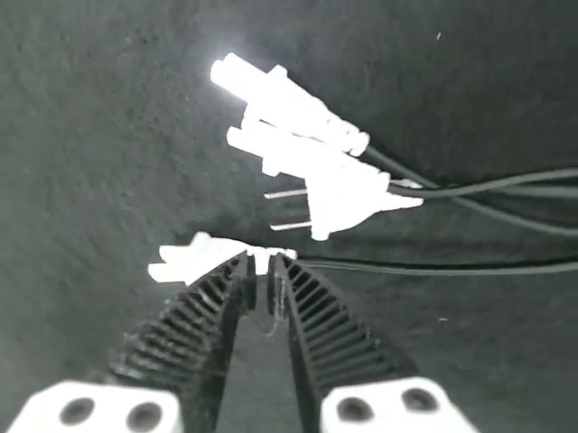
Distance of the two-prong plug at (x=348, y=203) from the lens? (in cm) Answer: Roughly 14.4 cm.
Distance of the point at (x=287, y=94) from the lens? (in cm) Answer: Roughly 13.3 cm.
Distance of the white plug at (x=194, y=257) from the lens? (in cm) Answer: Roughly 16.4 cm.
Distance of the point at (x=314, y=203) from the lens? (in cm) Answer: Roughly 14.6 cm.
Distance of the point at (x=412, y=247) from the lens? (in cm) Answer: Roughly 15.2 cm.
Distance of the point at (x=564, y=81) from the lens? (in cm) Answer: Roughly 12.7 cm.
